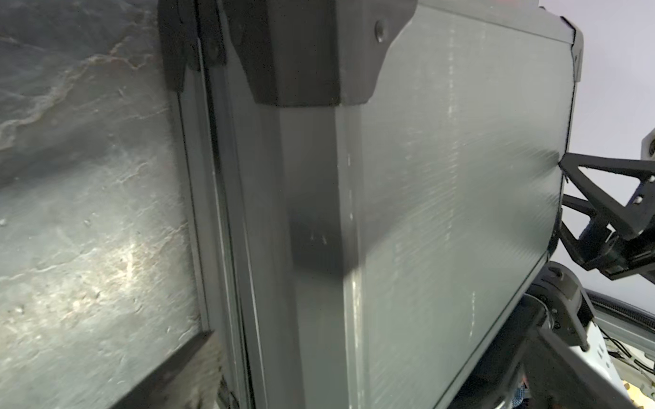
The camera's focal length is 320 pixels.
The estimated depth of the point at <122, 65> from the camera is 13.8 cm.
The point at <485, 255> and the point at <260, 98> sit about 15.4 cm from each other.
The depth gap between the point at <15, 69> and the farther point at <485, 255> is 5.7 cm.
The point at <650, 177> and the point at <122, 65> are 33.3 cm apart.
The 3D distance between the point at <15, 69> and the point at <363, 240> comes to 13.3 cm.
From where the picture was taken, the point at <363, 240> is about 10.1 cm away.
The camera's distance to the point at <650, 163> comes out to 20.8 cm.
